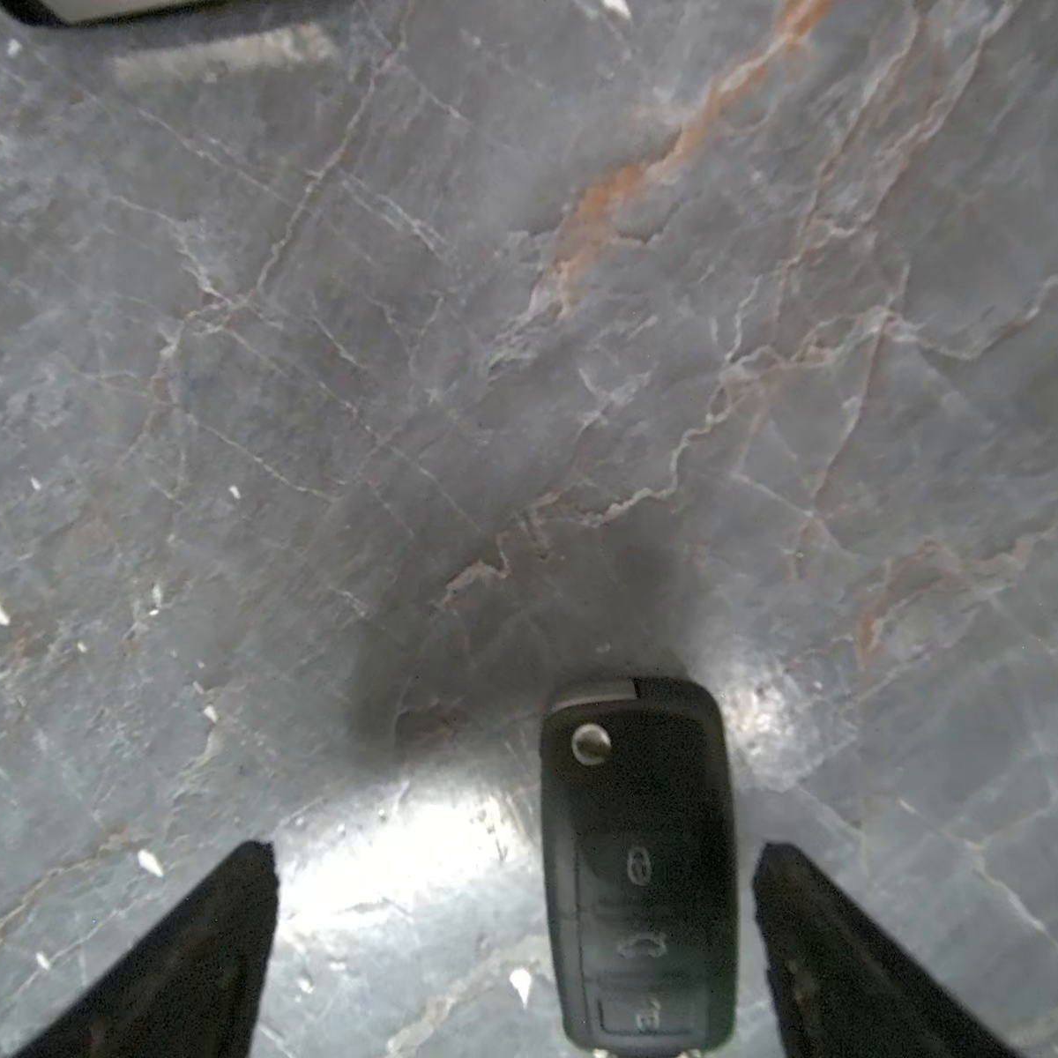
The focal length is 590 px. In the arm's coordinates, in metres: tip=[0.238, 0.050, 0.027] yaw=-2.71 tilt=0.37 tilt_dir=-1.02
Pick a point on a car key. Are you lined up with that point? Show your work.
Car key: pixel (642, 870)
Going straight down, the gripper lands at: (530, 838)
Error right in the picture ~ 0.019 m
Error up in the picture ~ -0.003 m
Picture right, in the arm's axes = (cos(yaw), sin(yaw)) = (cos(-2.71), sin(-2.71)) = (-0.908, -0.418)
Picture up, in the arm's axes = (-sin(yaw), cos(yaw)) = (0.418, -0.908)
Move = error right * picture right + error up * picture up = 0.019 * (-0.908, -0.418) + (-0.003) * (0.418, -0.908) = (-0.019, -0.005) m
Goal = tip + move = (0.238, 0.050) + (-0.019, -0.005) = (0.219, 0.045) m
Length of the move = sqrt((-0.019)**2 + (-0.005)**2) = 0.01965 m
Lined up (within 0.02 m)? 0.01965 < 0.02, so yes
